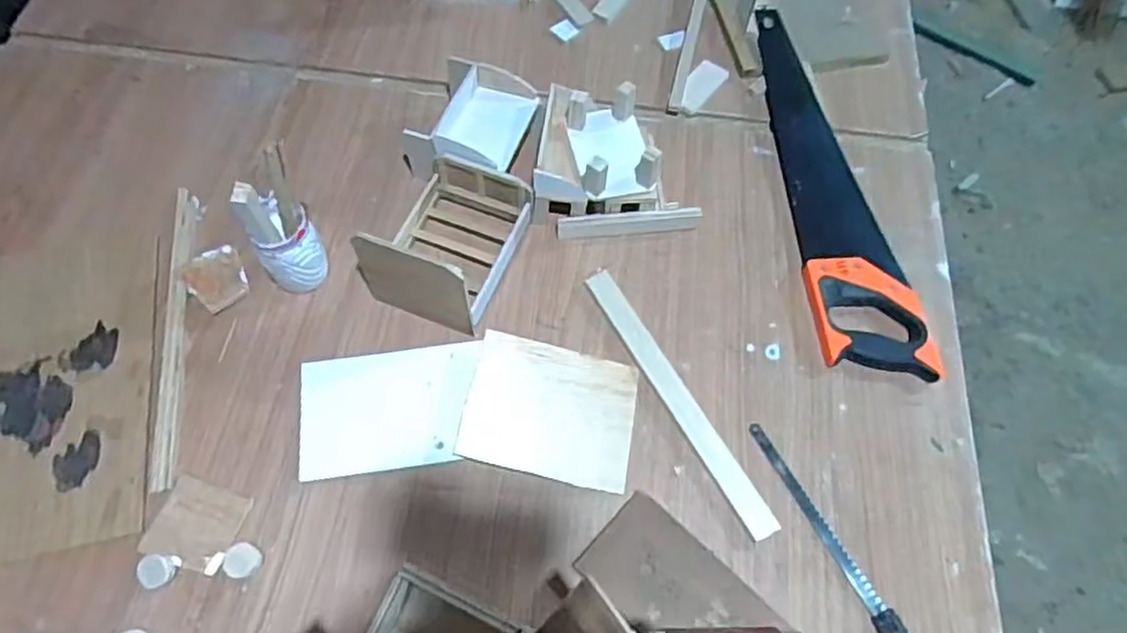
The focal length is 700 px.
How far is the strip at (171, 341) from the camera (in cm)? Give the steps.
Edges: (186, 188), (156, 492)
Actual span ≈ 31.7 cm
Apparent span = √((186 - 156)² + (492 - 188)²) = 305 px
Distance = focal length · actual span / apparent span = 700 · 31.7 / 305 = 72.8 cm
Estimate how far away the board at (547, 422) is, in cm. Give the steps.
Edges: (469, 391), (632, 432)
Actual span ≈ 16.8 cm
Apparent span = √((632 - 469)² + (432 - 391)²) = 168 px
Distance = focal length · actual span / apparent span = 700 · 16.8 / 168 = 70.0 cm
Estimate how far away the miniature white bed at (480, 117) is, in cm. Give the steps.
Edges: (403, 131), (528, 130)
Actual span ≈ 14.7 cm
Apparent span = √((528 - 403)² + (131 - 130)²) = 125 px
Distance = focal length · actual span / apparent span = 700 · 14.7 / 125 = 82.3 cm
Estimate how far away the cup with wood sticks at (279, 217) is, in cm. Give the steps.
Edges: (263, 149), (320, 286)
Actual span ≈ 14.7 cm
Apparent span = √((320 - 263)² + (286 - 149)²) = 148 px
Distance = focal length · actual span / apparent span = 700 · 14.7 / 148 = 69.5 cm
